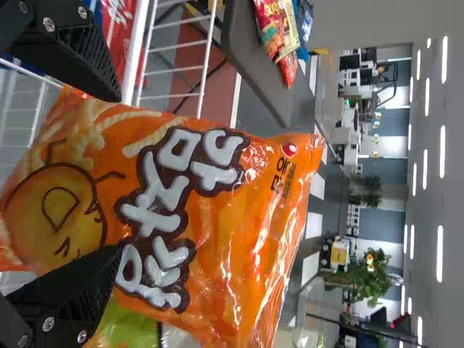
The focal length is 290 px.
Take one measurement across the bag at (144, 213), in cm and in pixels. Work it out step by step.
Actual size ≈ 20.5 cm
Opposite edges: (8, 180), (296, 250)
Size in the image = sqrt((296 - 8)^2 + (250 - 180)^2) = 296 px
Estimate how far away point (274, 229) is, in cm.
18.2
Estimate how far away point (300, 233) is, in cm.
20.5
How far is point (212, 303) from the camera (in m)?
0.165
